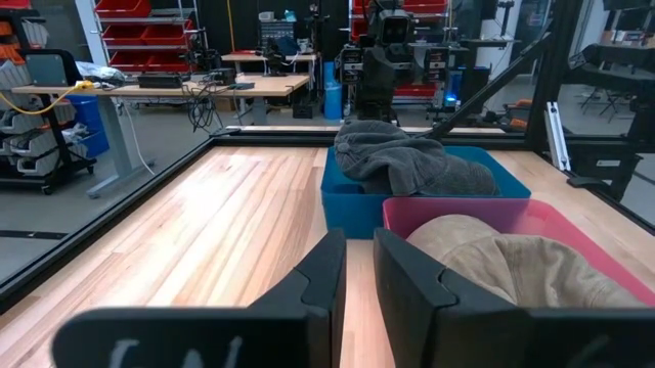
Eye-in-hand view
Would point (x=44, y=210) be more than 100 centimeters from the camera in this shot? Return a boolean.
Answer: True
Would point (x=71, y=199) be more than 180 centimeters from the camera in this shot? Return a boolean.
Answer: True
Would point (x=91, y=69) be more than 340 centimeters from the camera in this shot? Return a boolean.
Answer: False
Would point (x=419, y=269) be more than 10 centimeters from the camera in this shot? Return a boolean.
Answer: False
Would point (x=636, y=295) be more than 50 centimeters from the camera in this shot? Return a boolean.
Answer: False
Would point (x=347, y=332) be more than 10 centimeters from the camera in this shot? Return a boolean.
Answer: True
